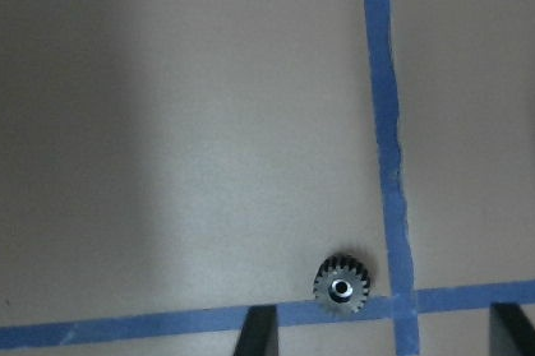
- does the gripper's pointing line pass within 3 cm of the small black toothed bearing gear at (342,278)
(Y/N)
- Y
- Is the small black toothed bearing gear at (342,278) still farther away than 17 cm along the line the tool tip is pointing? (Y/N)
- N
